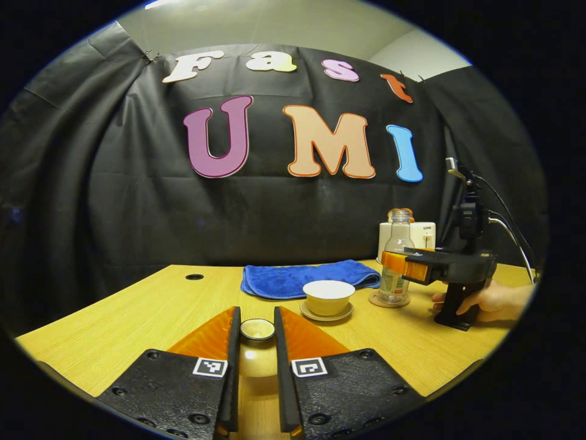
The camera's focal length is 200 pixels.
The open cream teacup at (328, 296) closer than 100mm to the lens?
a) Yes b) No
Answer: b
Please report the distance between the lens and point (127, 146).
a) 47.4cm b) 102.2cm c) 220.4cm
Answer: a
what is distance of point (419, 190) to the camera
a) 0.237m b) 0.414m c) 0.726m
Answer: c
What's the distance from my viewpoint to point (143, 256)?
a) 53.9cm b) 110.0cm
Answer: a
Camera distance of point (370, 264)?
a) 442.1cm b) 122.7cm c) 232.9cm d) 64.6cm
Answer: d
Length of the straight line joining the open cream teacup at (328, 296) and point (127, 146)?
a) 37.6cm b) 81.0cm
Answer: b
